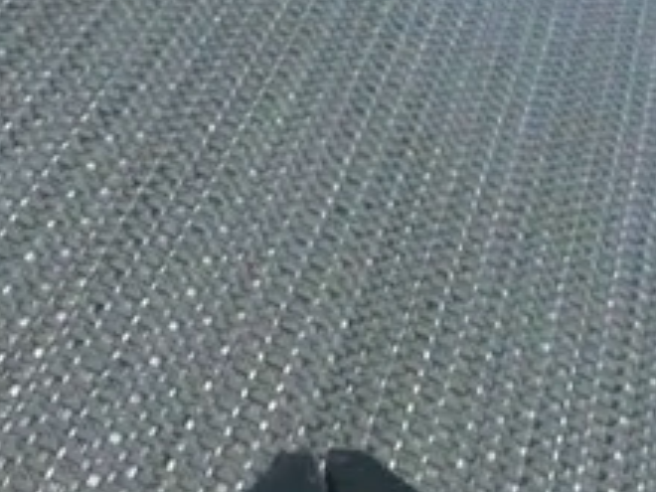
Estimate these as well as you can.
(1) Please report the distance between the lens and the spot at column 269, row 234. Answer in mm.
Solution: 248
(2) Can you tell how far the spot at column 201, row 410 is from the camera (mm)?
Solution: 209
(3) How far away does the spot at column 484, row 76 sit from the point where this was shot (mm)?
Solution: 316
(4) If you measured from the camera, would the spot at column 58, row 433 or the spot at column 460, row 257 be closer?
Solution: spot at column 58, row 433
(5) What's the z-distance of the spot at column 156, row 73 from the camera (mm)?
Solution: 268
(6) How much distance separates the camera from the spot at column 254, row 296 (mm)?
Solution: 235
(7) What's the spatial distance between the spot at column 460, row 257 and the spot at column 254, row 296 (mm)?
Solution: 62
